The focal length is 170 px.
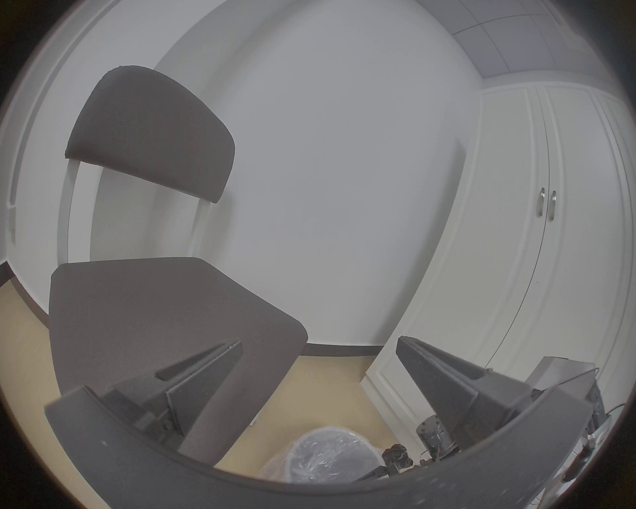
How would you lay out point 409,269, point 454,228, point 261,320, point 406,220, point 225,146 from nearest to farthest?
1. point 261,320
2. point 225,146
3. point 454,228
4. point 406,220
5. point 409,269

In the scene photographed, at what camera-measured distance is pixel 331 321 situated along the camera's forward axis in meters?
0.840

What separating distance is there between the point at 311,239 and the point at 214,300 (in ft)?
1.475

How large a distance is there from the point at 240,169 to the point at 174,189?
0.259m

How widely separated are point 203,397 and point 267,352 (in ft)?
0.647

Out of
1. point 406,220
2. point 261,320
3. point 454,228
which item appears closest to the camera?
point 261,320

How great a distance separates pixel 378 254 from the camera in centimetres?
81.2

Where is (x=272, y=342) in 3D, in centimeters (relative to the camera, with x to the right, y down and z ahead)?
(-7.4, 14.2, 25.8)

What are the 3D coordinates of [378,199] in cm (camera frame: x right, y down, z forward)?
(26.9, -25.0, 72.2)

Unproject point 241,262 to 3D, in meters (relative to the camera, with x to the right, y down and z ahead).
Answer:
(-0.279, 0.023, 0.606)

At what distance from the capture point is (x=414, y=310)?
660 millimetres

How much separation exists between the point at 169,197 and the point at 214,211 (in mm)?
167

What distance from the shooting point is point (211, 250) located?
1.817 ft

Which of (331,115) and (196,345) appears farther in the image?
(331,115)

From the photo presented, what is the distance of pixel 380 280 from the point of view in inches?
34.34

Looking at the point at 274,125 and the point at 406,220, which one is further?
the point at 406,220

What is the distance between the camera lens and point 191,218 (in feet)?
1.627

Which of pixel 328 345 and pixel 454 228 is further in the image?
pixel 328 345

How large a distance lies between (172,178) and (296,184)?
0.402 meters

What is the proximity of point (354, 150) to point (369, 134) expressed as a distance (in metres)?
0.113

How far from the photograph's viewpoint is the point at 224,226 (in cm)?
54.8

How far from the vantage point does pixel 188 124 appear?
0.815 ft

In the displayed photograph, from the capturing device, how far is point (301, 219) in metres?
0.639
